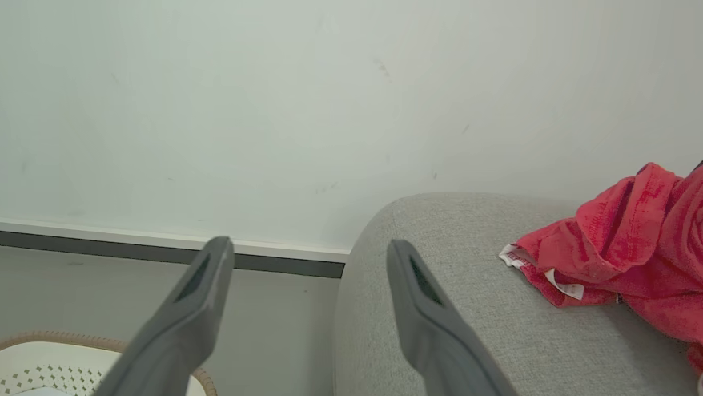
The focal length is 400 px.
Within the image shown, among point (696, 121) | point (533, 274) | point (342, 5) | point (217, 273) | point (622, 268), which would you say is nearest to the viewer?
point (217, 273)

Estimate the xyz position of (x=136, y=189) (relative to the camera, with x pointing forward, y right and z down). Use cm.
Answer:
(72.0, -41.7, -1.8)

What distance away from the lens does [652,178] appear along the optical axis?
11.84 inches

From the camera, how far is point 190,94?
644 mm

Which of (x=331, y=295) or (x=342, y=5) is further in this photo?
(x=331, y=295)

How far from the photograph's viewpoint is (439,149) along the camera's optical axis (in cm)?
71.6

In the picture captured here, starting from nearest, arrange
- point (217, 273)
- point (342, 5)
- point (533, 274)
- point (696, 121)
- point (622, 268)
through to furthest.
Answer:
point (217, 273) < point (622, 268) < point (533, 274) < point (342, 5) < point (696, 121)

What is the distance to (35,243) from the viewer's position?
758 mm

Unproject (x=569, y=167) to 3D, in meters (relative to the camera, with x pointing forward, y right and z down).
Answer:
(0.745, 0.392, -0.056)

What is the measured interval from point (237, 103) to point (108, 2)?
23.7 centimetres

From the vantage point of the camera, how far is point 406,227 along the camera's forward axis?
0.425 metres

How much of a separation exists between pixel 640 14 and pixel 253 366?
811 mm

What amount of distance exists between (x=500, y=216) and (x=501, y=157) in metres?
0.343

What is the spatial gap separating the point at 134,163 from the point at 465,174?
614 millimetres

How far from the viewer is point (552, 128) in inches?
27.87

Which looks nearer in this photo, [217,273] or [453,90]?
[217,273]

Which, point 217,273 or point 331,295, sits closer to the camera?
point 217,273

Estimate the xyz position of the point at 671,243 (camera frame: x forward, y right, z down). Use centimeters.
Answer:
(24.8, 19.4, 2.8)

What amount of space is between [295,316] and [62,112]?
0.557 metres

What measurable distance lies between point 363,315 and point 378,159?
15.29 inches

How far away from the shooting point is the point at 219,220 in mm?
764

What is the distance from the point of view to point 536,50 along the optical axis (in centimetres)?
64.3

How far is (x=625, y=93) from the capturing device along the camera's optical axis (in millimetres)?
681
